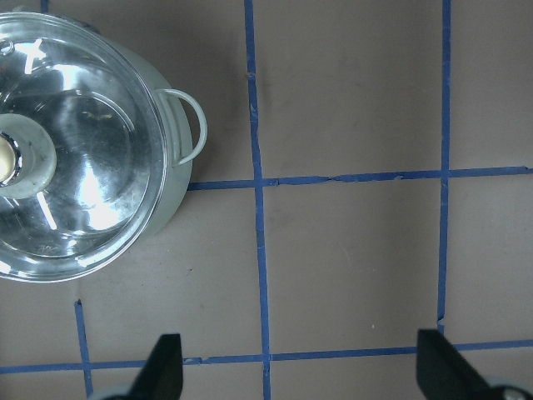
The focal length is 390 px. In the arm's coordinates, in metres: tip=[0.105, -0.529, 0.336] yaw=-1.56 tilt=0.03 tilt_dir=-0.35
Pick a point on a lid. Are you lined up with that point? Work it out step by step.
Lid: at (84, 150)
Where the gripper would land: (276, 221)
Offset right in the image ≈ -0.215 m
Offset up in the image ≈ 0.095 m
Image right, in the arm's axes = (cos(yaw), sin(yaw)) = (cos(-1.56), sin(-1.56)) = (0.011, -1.000)
Image up, in the arm's axes = (-sin(yaw), cos(yaw)) = (1.000, 0.011)
Move = offset right × image right + offset up × image up = -0.215 × (0.011, -1.000) + 0.095 × (1.000, 0.011) = (0.093, 0.216) m
Goal = tip + move = (0.105, -0.529) + (0.093, 0.216) = (0.198, -0.313) m
Length of the move = √(0.093² + 0.216²) = 0.235 m
Lined up (within 0.02 m)? 0.235 ≥ 0.02, so no
